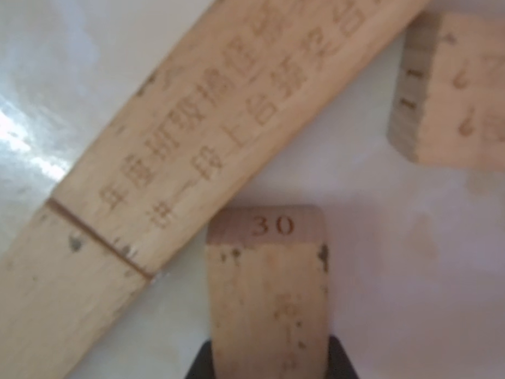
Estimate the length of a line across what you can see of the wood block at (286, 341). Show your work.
Physical size ≈ 2.5 cm
Edge pixels: (211, 342), (328, 341)
Apparent size = √((328 − 211)² + (342 − 341)²) = 117 px
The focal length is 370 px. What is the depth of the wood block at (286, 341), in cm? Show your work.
Distance from the camera = focal length × physical size ÷ apparent size = 370 × 2.5 ÷ 117 = 7.9 cm
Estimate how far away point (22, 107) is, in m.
0.08
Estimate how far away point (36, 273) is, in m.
0.07
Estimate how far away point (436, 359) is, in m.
0.10
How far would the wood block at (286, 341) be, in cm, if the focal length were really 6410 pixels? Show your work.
Distance from the camera = focal length × physical size ÷ apparent size = 6410 × 2.5 ÷ 117 = 137.0 cm
